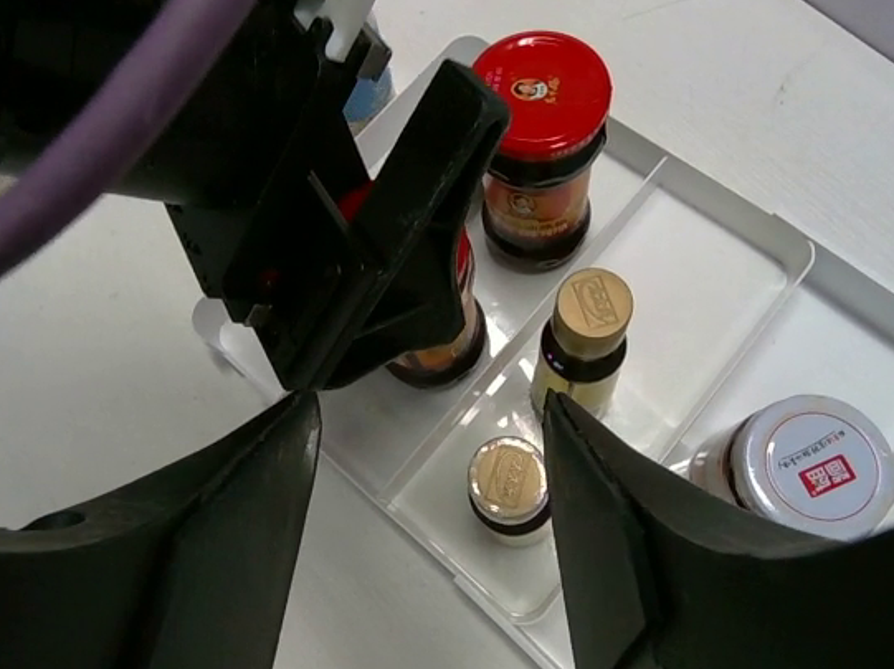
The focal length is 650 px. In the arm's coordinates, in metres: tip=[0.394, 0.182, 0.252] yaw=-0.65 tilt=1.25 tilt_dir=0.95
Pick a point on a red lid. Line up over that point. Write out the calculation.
Red lid: at (551, 78)
Where the gripper would land: (477, 497)
Gap right in the picture ≈ 0.038 m
Gap up in the picture ≈ 0.172 m
Picture right, in the arm's axes = (cos(yaw), sin(yaw)) = (cos(-0.65), sin(-0.65)) = (0.796, -0.605)
Picture up, in the arm's axes = (-sin(yaw), cos(yaw)) = (0.605, 0.796)
Move = gap right × picture right + gap up × picture up = 0.038 × (0.796, -0.605) + 0.172 × (0.605, 0.796) = (0.134, 0.114) m
Goal = tip + move = (0.394, 0.182) + (0.134, 0.114) = (0.528, 0.296) m
Length of the move = √(0.134² + 0.114²) = 0.176 m
Lined up before moving (within 0.02 m)? 0.176 ≥ 0.02, so no
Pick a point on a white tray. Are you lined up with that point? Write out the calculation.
White tray: at (752, 316)
Where the gripper would land: (477, 497)
Gap right in the picture ≈ 0.160 m
Gap up in the picture ≈ 0.109 m
Picture right, in the arm's axes = (cos(yaw), sin(yaw)) = (cos(-0.65), sin(-0.65)) = (0.796, -0.605)
Picture up, in the arm's axes = (-sin(yaw), cos(yaw)) = (0.605, 0.796)
Move = gap right × picture right + gap up × picture up = 0.160 × (0.796, -0.605) + 0.109 × (0.605, 0.796) = (0.193, -0.010) m
Goal = tip + move = (0.394, 0.182) + (0.193, -0.010) = (0.587, 0.172) m
Length of the move = √(0.193² + (-0.010)²) = 0.193 m
Lined up (within 0.02 m)? 0.193 ≥ 0.02, so no
